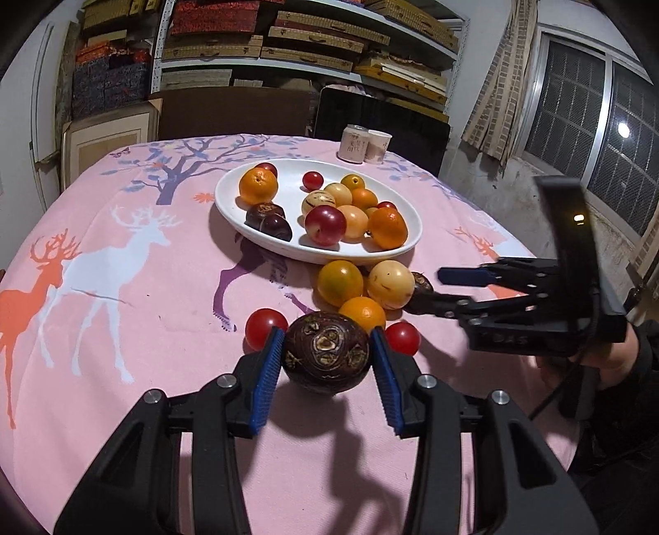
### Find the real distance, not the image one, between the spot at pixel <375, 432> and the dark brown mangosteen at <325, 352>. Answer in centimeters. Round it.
8 cm

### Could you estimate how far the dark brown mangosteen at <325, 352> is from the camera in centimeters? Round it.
10 cm

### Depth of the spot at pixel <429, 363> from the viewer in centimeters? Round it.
18 cm

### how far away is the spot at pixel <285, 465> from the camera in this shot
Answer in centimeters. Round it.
11 cm

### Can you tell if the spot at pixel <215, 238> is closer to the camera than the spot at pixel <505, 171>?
yes

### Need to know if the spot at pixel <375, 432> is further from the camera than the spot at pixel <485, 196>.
no

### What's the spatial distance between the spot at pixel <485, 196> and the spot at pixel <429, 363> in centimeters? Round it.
169 cm

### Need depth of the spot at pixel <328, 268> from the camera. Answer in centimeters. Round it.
20 cm

